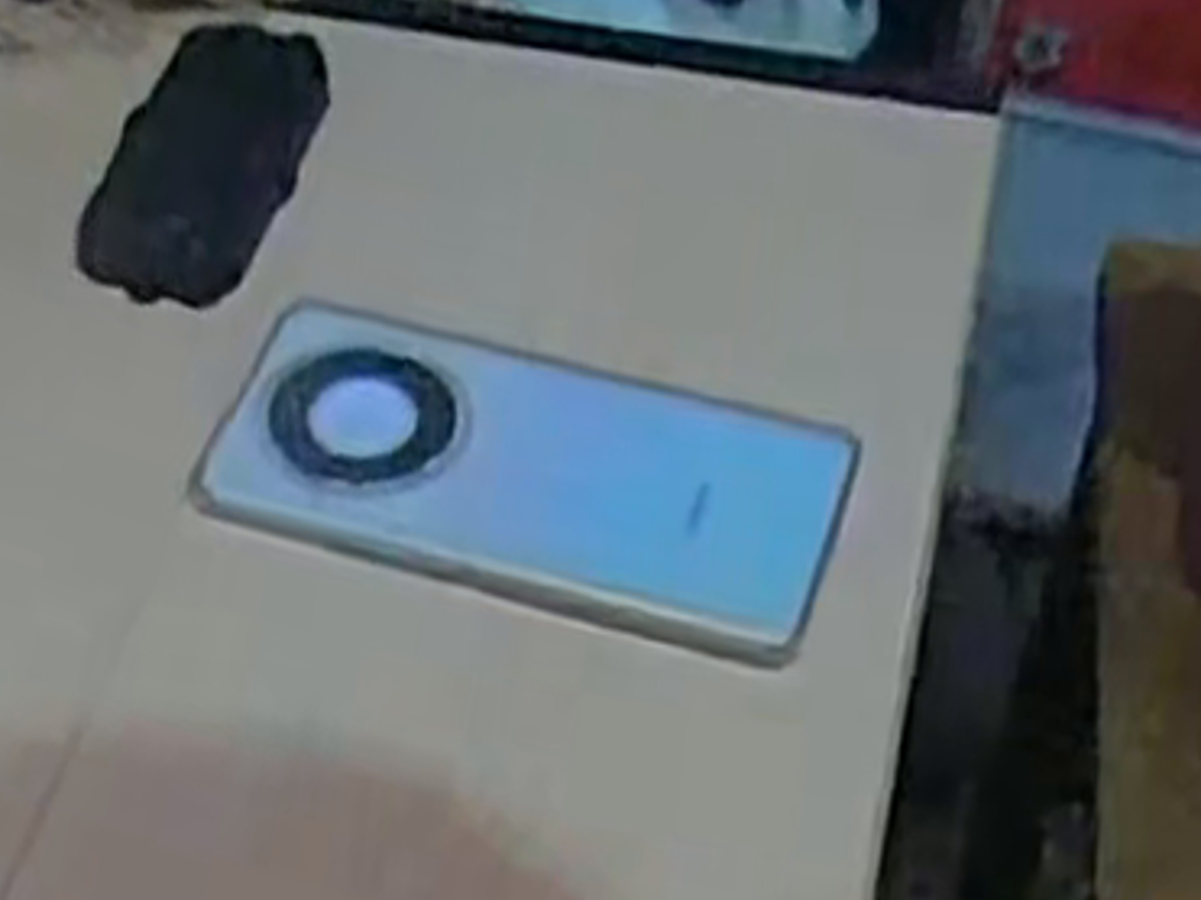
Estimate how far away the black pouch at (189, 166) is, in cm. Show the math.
Edge pixels: (274, 29), (139, 303)
Actual size ~ 9.3 cm
Size in pixels = sqrt((274 - 139)**2 + (303 - 29)**2) = 305 px
Focal length ~ 2270 px
Distance = focal length * actual size / size in pixels = 2270 * 9.3 / 305 = 69.2 cm
